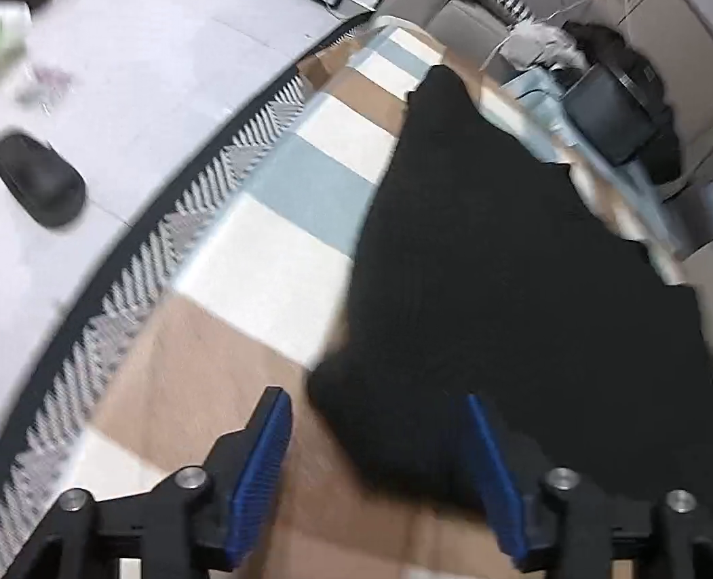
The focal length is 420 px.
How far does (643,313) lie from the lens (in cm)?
32.8

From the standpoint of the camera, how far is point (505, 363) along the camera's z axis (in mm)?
208

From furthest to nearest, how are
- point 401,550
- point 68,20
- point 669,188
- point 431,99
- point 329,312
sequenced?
point 669,188 → point 68,20 → point 431,99 → point 329,312 → point 401,550

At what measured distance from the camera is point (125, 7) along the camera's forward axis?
37.41 inches

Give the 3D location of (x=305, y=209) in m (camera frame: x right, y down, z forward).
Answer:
(-0.026, -0.041, 0.211)

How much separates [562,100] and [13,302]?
4.506 feet

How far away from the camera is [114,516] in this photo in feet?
0.220

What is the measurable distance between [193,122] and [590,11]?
2.145 m

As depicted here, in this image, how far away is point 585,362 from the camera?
0.802 ft

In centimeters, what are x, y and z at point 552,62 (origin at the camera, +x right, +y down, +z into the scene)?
(71.1, -83.8, 126.3)

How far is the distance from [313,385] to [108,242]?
0.623 m

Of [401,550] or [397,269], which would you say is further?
[397,269]

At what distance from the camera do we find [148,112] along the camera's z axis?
80.5 cm

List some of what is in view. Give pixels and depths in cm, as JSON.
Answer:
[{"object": "checked cloth", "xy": [267, 243], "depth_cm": 18.8}]

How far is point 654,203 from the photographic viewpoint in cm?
122.4

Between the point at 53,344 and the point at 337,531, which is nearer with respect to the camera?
the point at 337,531

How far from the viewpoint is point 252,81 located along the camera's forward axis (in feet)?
3.396

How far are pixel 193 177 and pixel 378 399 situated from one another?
2.440 ft
